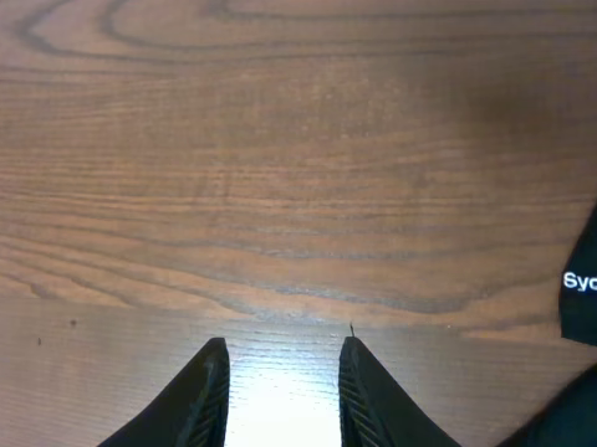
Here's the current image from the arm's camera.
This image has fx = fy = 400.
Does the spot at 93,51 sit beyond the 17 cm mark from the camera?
yes

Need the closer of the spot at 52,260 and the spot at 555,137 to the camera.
The spot at 555,137 is the nearer one.

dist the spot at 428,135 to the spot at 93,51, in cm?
That's roughly 29.4 cm.

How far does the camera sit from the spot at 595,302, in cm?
Close to 23.9 cm.

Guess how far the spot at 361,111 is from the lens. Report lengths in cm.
Estimated at 29.0 cm.

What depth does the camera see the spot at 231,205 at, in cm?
Close to 30.7 cm.

